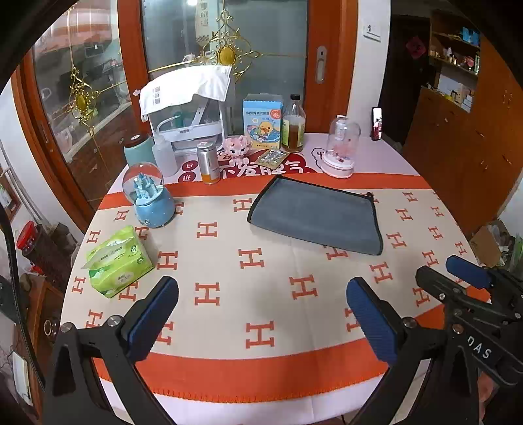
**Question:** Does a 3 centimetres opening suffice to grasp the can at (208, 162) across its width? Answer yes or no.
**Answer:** no

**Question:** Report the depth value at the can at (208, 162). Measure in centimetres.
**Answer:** 49.0 centimetres

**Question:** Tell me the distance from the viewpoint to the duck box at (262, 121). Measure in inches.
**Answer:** 23.2 inches

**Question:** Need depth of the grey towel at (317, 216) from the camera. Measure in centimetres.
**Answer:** 44.4 centimetres

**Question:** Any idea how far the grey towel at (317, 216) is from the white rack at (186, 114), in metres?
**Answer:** 0.511 metres

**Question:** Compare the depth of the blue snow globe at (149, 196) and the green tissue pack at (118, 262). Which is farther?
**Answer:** the blue snow globe

